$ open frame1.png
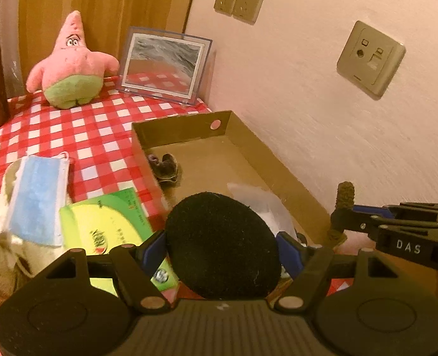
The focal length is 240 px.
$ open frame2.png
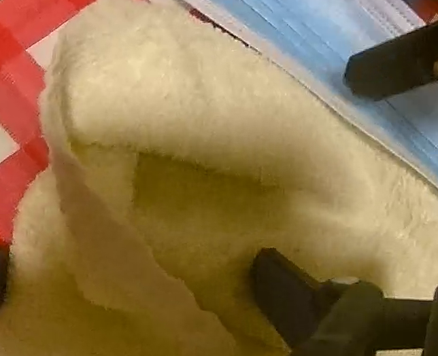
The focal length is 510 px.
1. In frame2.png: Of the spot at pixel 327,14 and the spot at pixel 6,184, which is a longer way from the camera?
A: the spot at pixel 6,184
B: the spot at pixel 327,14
B
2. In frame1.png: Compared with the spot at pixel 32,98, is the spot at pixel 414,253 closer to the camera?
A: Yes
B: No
A
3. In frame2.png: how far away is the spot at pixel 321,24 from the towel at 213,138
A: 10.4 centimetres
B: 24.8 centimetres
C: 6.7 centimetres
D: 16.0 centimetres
A
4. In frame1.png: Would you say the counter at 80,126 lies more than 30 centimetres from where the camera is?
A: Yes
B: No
A
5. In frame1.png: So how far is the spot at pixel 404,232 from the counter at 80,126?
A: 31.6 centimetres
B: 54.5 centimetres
B
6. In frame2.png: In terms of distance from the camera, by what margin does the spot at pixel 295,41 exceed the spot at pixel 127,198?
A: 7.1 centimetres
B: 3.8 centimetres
A
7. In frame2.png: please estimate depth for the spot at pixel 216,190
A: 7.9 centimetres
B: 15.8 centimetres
B
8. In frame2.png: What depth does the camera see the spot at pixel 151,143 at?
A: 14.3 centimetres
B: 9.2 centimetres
A
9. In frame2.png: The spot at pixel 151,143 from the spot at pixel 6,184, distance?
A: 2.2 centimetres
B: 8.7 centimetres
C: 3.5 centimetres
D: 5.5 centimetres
D
